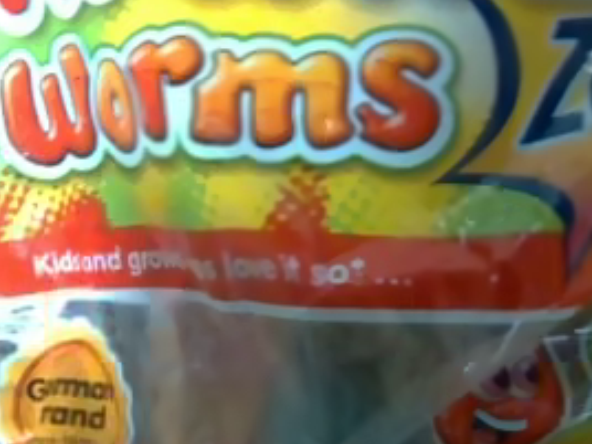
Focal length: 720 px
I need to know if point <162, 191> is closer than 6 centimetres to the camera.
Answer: No.
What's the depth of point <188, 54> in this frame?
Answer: ~8.1 centimetres.
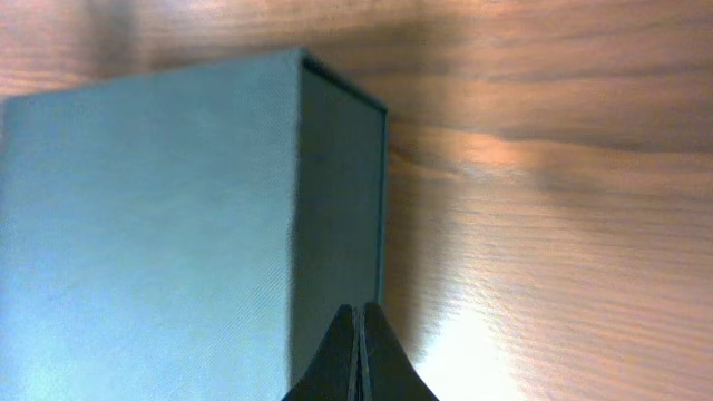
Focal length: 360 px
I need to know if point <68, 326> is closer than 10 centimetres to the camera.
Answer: No.
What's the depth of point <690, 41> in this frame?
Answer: ~13.7 centimetres.
